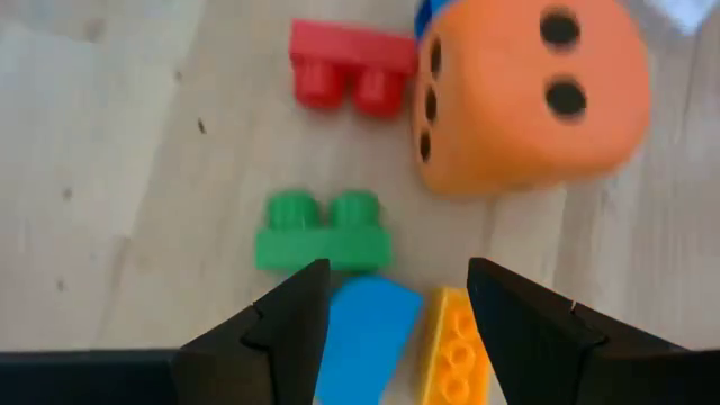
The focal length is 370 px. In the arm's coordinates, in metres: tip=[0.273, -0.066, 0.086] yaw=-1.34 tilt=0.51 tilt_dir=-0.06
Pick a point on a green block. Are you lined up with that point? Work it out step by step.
Green block: at (296, 240)
Going straight down, the gripper lands at: (364, 265)
Offset right in the image ≈ -0.031 m
Offset up in the image ≈ 0.011 m
Image right, in the arm's axes = (cos(yaw), sin(yaw)) = (cos(-1.34), sin(-1.34)) = (0.229, -0.973)
Image up, in the arm's axes = (-sin(yaw), cos(yaw)) = (0.973, 0.229)
Move = offset right · image right + offset up · image up = -0.031 · (0.229, -0.973) + 0.011 · (0.973, 0.229) = (0.004, 0.033) m
Target = tip + move = (0.273, -0.066) + (0.004, 0.033) = (0.277, -0.033) m
Distance to move = √(0.004² + 0.033²) = 0.033 m
Lined up (within 0.02 m)? 0.033 ≥ 0.02, so no
